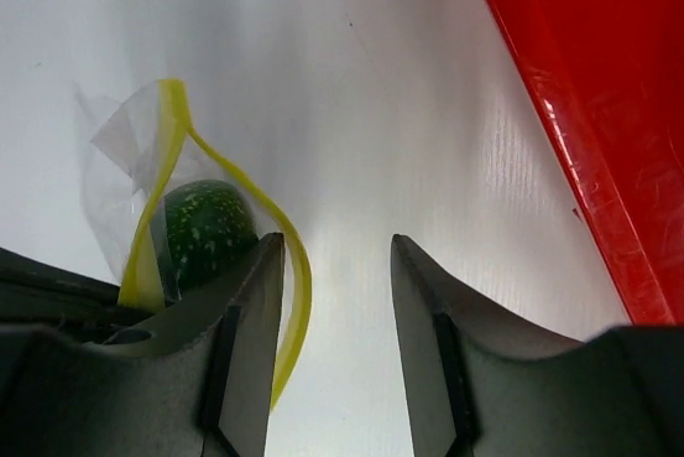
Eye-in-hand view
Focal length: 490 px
Fingertips to the food at <203, 232>, what's the distance in centimeters? Roughly is fine.
Answer: 4 centimetres
The zip-top bag at <115, 160>, relative to the gripper: left side or right side?
Answer: left
remaining gripper advance to the zip-top bag at <115, 160> in centimeters? Roughly is fine.
Answer: 11 centimetres
